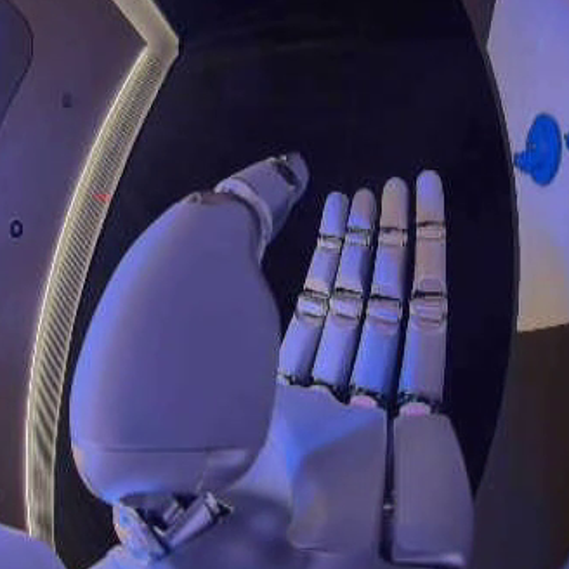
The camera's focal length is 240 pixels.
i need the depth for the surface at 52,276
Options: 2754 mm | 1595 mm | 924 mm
924 mm
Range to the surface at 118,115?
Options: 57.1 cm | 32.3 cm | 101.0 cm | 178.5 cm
101.0 cm
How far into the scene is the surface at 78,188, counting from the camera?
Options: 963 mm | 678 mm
963 mm
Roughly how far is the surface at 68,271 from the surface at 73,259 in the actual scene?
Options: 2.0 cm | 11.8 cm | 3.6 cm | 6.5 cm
6.5 cm
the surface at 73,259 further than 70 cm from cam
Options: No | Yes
Yes
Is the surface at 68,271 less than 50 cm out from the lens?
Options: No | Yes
No
